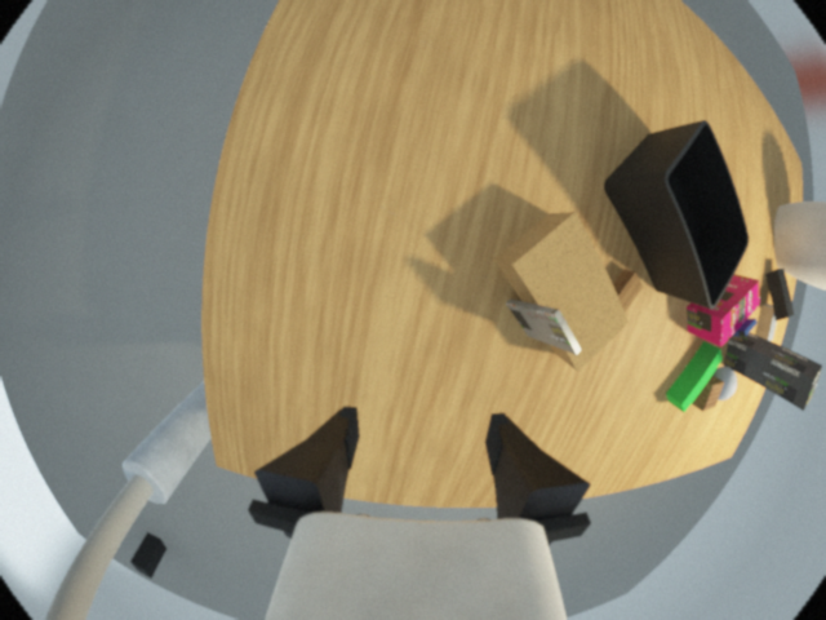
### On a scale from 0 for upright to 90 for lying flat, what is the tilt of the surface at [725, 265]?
About 0 degrees.

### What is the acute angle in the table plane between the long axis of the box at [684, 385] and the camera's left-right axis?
About 45 degrees.

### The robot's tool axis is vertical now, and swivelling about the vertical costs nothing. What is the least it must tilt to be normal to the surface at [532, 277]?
About 1 degree.

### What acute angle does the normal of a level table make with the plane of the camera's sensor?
About 75 degrees.

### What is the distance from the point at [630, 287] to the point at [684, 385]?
About 21.4 centimetres.

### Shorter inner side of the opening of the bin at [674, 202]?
About 11.3 centimetres.

